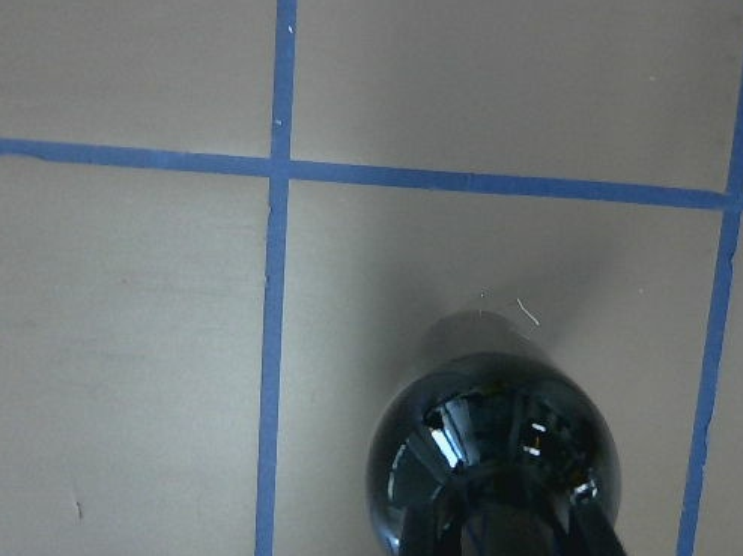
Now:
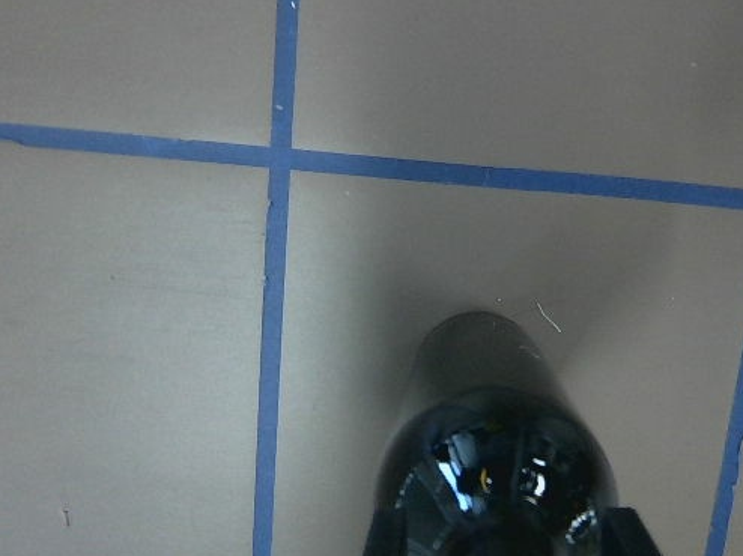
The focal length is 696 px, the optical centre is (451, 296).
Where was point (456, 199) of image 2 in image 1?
[441, 203]
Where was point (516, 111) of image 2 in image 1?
[494, 123]
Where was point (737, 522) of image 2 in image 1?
[708, 499]
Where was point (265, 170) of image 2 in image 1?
[265, 180]
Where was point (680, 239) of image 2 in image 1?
[646, 237]
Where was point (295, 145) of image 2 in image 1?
[293, 156]
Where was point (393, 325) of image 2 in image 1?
[385, 320]
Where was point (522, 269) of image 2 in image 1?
[503, 267]
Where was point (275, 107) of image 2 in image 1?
[275, 121]
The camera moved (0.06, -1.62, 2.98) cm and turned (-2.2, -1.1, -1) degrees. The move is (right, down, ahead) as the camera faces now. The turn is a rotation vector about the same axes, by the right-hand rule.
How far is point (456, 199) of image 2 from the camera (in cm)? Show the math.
Same point in image 1: (441, 203)
Lens distortion: small
With the camera's turn undone = (441, 203) rotated by (2.2, 1.1, 1) degrees = (456, 176)
Disparity in y = 176 - 199 = -23 px
Pixels from centre = 176 - 296 = -120 px
Depth = (focal length × move down - pixels from centre × move ahead) / disparity = (696 × (-1.62) - (-120) × 2.98) / (-23) = (-1127.52 - (-357.6)) / (-23) = -769.92 / (-23) = 33.5 cm
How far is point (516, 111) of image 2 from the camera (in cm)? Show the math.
Same point in image 1: (494, 123)
Lens distortion: small
With the camera's turn undone = (494, 123) rotated by (2.2, 1.1, 1) degrees = (511, 95)
Disparity in y = 95 - 111 = -16 px
Pixels from centre = 95 - 296 = -201 px
Depth = (focal length × move down - pixels from centre × move ahead) / disparity = (696 × (-1.62) - (-201) × 2.98) / (-16) = (-1127.52 - (-598.98)) / (-16) = -528.54 / (-16) = 33.0 cm
